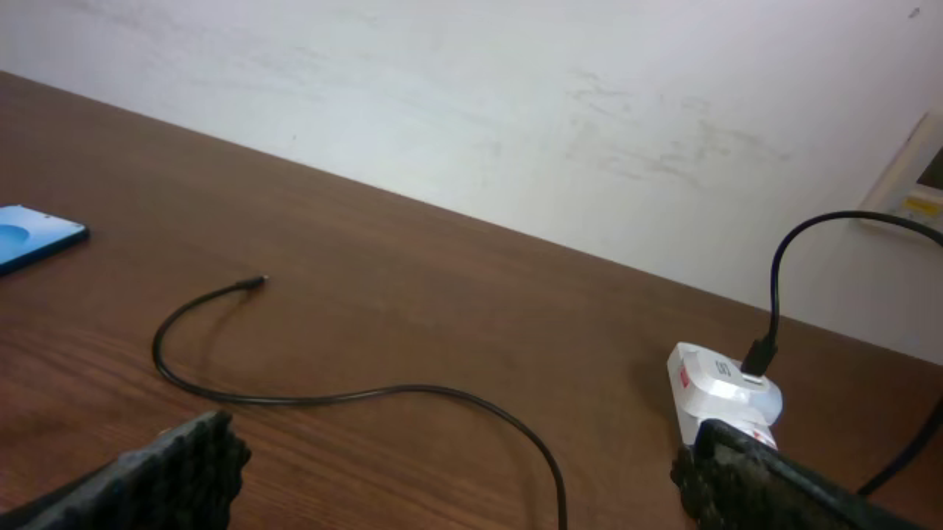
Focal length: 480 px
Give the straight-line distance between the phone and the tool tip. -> ~44.6 cm
